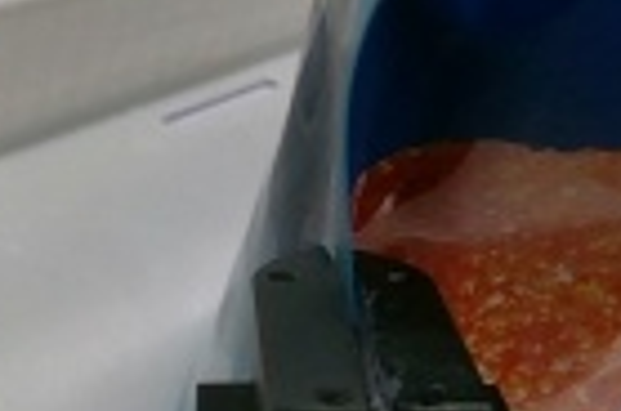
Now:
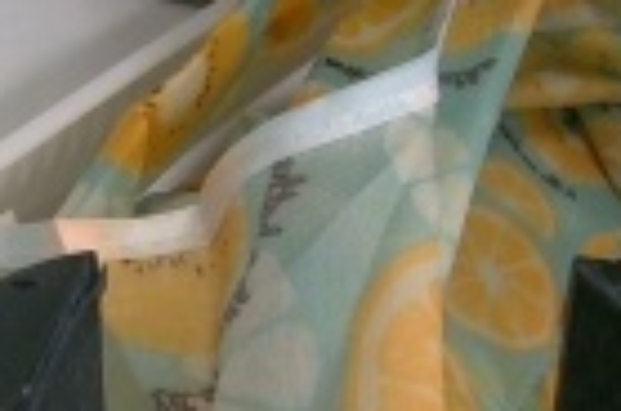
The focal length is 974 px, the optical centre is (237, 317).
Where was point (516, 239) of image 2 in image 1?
out of view
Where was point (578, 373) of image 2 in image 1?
on the gripper
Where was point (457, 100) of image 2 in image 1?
out of view
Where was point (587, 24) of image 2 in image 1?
out of view
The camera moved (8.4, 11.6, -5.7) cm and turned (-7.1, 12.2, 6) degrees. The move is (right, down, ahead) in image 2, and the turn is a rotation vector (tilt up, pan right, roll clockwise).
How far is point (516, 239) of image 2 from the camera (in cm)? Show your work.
Same point in image 1: out of view, so can't triangulate
Depth ≈ 28.5 cm
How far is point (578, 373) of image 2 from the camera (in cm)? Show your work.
Same point in image 1: it moves with the camera, so can't triangulate
Depth ≈ 10.1 cm
